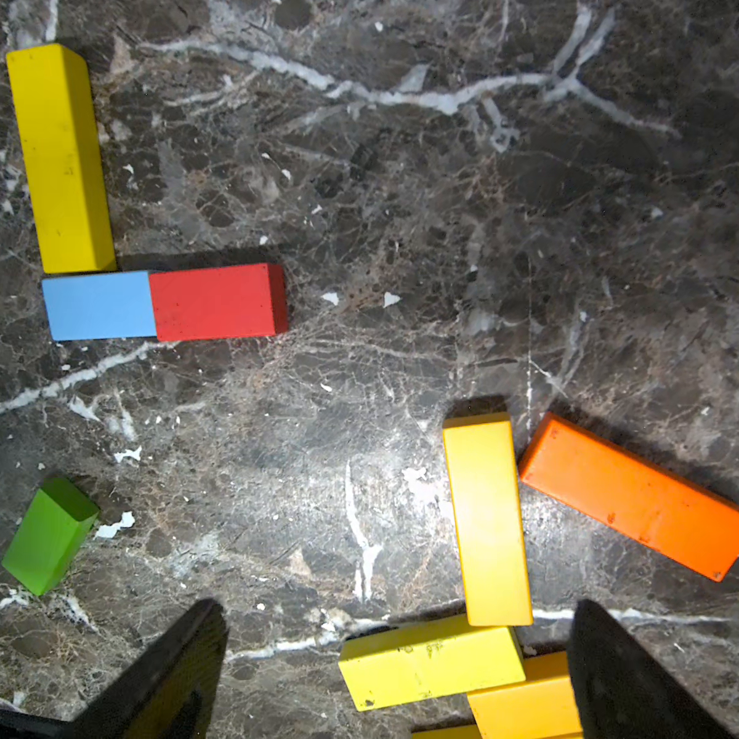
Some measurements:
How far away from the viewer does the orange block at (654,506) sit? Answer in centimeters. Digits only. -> 16.7
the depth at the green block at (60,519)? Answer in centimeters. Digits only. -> 22.4
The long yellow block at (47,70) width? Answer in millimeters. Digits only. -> 33
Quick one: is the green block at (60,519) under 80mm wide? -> Yes
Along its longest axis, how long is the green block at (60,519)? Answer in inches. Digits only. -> 2.5
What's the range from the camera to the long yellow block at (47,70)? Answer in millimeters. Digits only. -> 180
